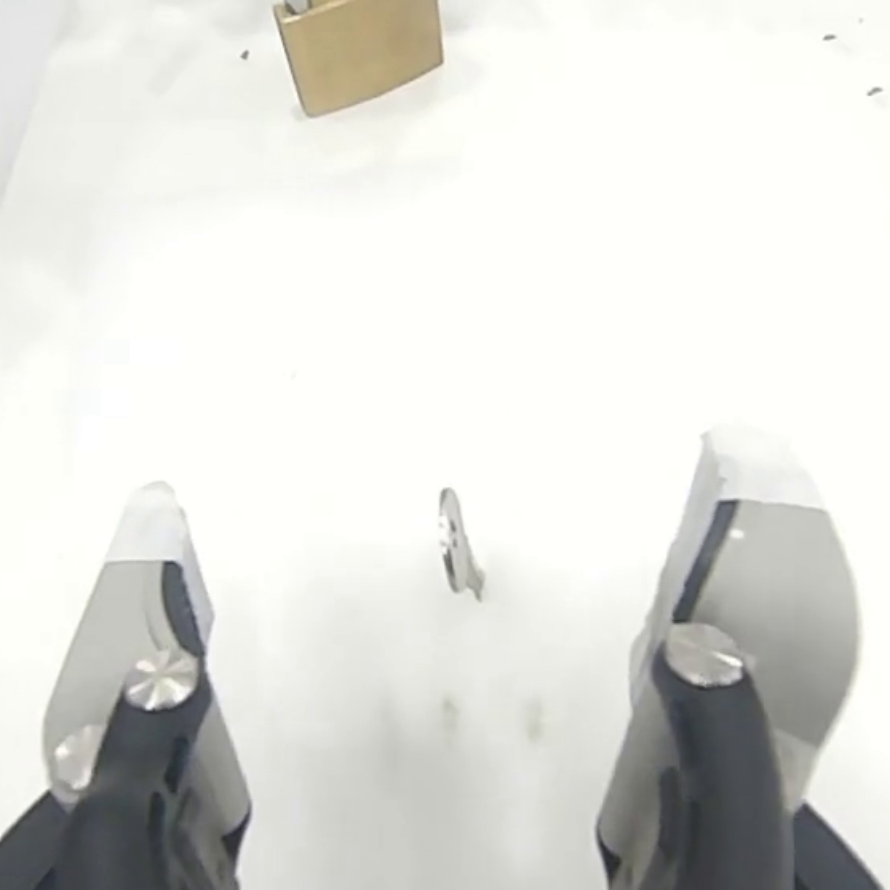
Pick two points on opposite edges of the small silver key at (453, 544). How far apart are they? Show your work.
Real size ≈ 2.2 cm
Opposite edges: (439, 500), (471, 595)
Apparent size = sqrt((471 - 439)^2 + (595 - 500)^2) = 100 px
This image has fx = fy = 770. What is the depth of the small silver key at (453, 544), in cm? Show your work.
Distance from the camera = focal length * real size / apparent size = 770 * 2.2 / 100 = 16.9 cm
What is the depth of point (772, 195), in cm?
20.0
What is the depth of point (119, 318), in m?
0.203
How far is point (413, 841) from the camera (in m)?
0.150
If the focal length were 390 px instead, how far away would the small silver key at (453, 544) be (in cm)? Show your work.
Distance from the camera = focal length * real size / apparent size = 390 * 2.2 / 100 = 8.6 cm
